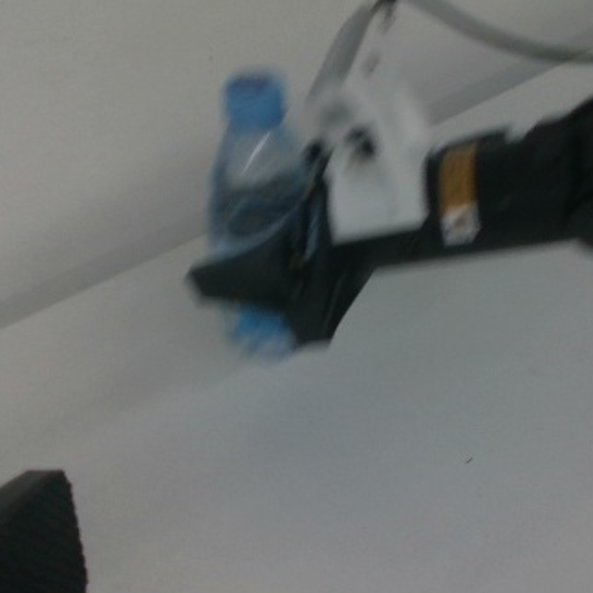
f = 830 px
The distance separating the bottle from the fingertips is 33 centimetres.
